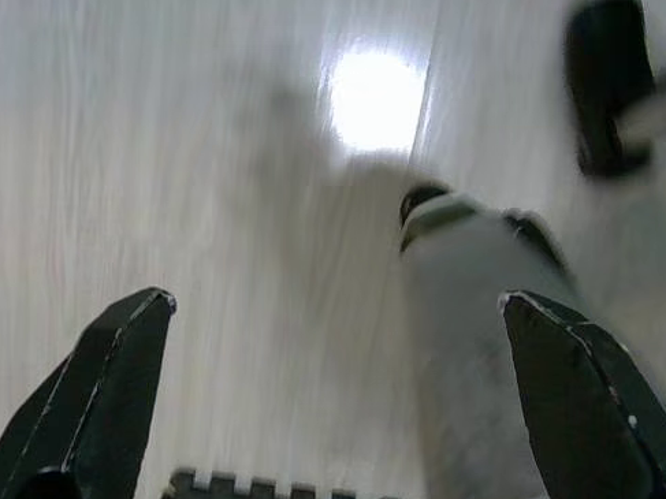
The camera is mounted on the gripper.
What's the z-distance of the spot at pixel x=536, y=54 from the camera?
That's 57.1 cm.
Estimate depth: the spot at pixel x=618, y=427.
Roughly 7.5 cm from the viewpoint.
What's the distance to the spot at pixel x=264, y=73 from the camera position?
Depth: 57.1 cm.
Are the camera and the spot at pixel x=220, y=399 separated by more than 100 cm?
No
What's the distance from my viewpoint to the spot at pixel x=476, y=14?
55.9 cm from the camera.
Quick one: depth of the spot at pixel x=464, y=51?
Maybe 56.8 cm.
